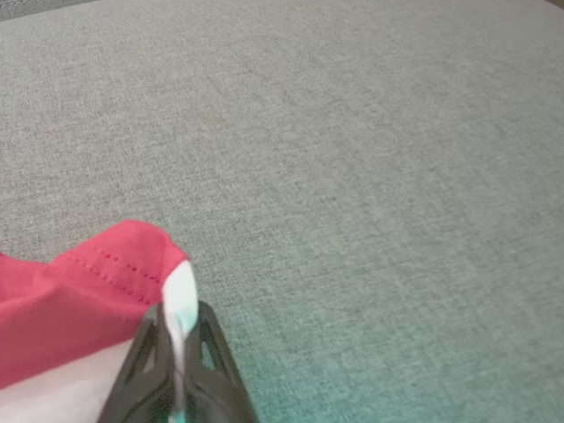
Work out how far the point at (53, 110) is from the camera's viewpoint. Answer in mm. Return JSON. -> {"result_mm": 177}
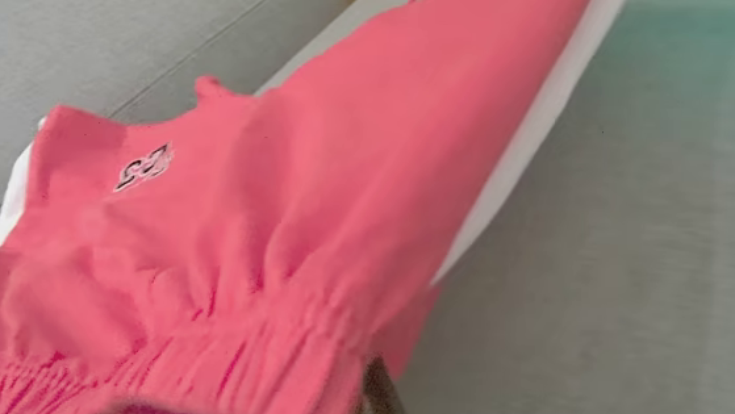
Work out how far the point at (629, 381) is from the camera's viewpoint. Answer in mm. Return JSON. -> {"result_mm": 178}
